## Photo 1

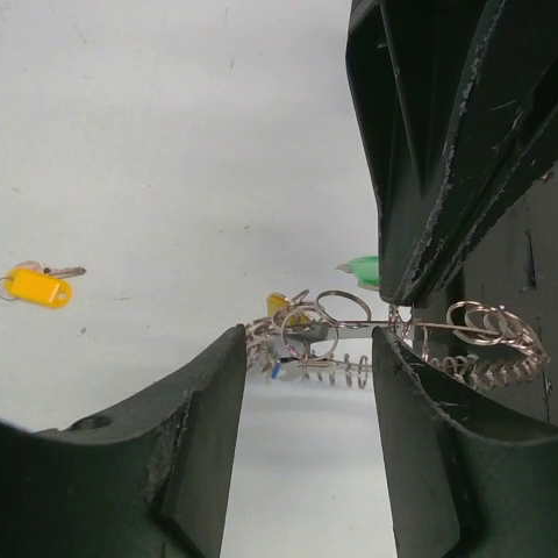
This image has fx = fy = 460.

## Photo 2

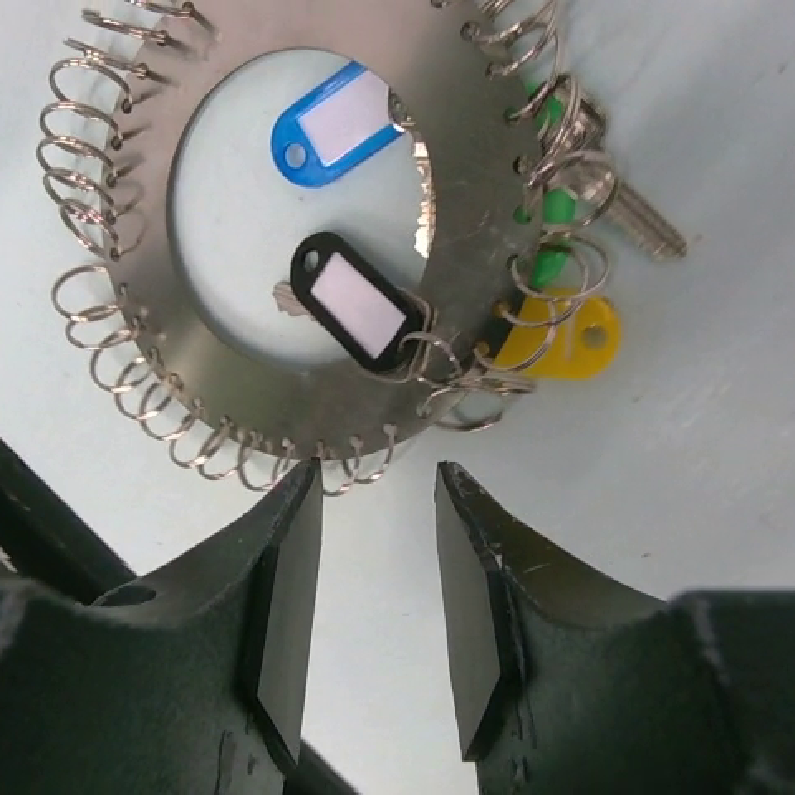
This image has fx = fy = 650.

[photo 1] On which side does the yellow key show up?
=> left
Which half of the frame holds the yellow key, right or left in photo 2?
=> right
